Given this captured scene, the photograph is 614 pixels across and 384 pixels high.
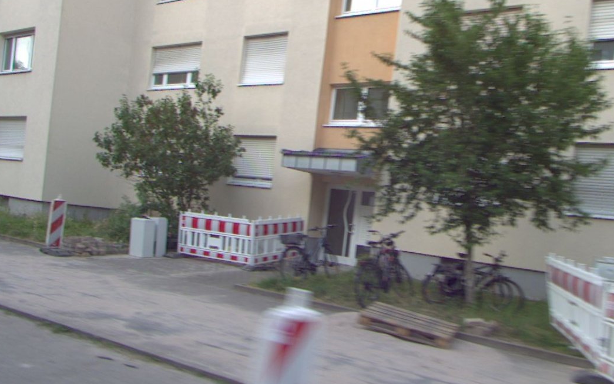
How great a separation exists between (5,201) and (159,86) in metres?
6.46

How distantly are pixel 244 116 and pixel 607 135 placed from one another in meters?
9.73

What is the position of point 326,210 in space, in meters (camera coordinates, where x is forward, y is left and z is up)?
(15.62, -0.54, -0.50)

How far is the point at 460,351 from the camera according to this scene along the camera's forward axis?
23.2ft

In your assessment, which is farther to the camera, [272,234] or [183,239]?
[183,239]

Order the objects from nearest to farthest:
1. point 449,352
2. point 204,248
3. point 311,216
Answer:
1. point 449,352
2. point 204,248
3. point 311,216

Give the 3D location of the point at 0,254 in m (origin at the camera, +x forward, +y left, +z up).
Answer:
(11.95, 6.10, -1.21)

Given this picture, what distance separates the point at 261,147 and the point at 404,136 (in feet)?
24.6

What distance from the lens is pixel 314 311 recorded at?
29.2 feet

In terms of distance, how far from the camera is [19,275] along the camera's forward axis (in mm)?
9481

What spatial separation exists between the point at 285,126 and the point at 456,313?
8.47 metres

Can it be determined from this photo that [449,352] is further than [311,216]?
No

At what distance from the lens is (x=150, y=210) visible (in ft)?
46.6

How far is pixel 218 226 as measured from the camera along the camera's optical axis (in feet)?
44.7

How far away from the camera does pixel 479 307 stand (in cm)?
939

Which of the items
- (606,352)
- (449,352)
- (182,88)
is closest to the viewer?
(606,352)

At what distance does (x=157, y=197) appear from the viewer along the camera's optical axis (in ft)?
53.2

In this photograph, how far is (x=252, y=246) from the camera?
13200mm

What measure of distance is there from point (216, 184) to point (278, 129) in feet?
8.99

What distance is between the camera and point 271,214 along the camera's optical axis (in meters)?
15.9

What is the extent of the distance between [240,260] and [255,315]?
17.6 feet

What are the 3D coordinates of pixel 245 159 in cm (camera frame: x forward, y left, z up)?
(1692, 173, 90)

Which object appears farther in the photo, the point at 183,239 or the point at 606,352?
the point at 183,239
